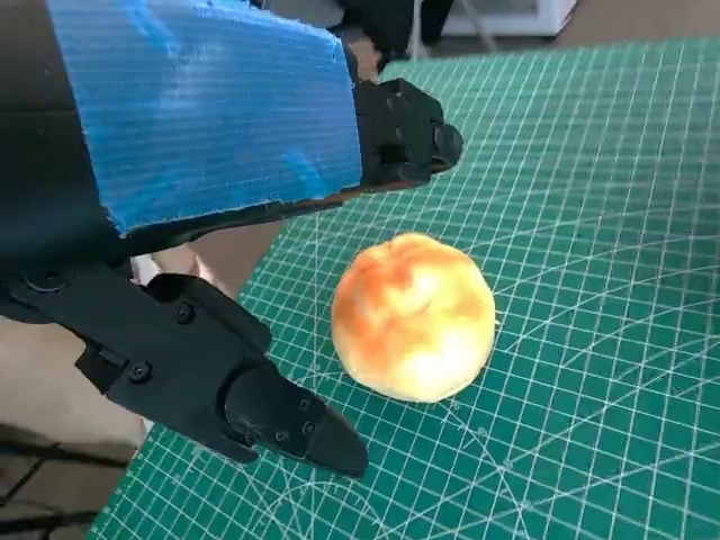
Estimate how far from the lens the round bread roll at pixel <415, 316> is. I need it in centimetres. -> about 18.0 centimetres
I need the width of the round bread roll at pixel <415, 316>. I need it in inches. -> about 2.9 inches
